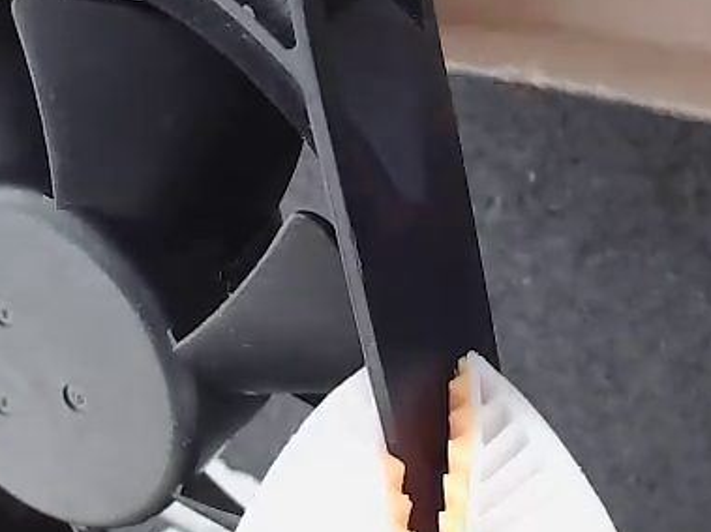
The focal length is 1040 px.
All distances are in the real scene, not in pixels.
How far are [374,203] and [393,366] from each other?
20mm

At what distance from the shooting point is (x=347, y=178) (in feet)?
0.388

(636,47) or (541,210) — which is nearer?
(636,47)

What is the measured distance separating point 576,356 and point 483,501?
0.158m

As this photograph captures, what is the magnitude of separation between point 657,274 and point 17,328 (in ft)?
0.542

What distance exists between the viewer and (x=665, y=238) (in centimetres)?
25.0

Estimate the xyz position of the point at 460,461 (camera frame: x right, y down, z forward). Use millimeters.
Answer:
(13, 24, 126)

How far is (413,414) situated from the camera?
0.131 meters

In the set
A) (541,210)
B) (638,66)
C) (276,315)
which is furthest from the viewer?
(541,210)

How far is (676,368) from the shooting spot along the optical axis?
0.839ft

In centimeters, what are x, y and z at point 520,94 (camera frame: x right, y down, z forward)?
(4.3, -4.4, 26.3)

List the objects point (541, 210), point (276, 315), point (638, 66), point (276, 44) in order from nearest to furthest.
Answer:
point (276, 44) < point (276, 315) < point (638, 66) < point (541, 210)

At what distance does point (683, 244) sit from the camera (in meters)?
0.248

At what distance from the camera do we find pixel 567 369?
0.898 ft

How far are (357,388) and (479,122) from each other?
0.149m

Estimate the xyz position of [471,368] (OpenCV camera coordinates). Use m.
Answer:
(0.016, 0.014, 0.141)

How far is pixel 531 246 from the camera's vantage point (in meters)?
0.271

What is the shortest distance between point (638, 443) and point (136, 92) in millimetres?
182

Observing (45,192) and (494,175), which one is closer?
(45,192)

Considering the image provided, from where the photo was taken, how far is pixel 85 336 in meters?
0.143

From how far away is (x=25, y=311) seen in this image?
146 mm

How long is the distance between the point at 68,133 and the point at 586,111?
0.154 meters

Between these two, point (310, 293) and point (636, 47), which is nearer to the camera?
point (310, 293)
